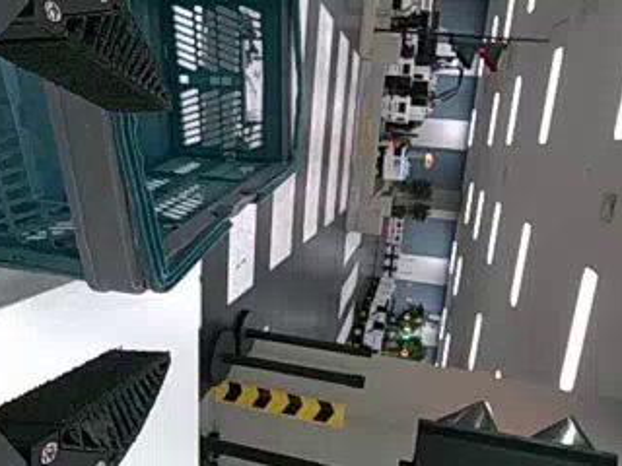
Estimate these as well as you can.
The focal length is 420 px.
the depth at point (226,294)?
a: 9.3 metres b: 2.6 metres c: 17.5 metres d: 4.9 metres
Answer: b
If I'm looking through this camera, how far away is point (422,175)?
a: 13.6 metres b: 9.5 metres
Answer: a
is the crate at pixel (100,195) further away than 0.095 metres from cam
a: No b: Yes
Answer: b
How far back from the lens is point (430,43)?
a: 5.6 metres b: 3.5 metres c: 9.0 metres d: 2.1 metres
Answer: c
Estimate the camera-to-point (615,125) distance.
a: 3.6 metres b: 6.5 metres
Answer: a
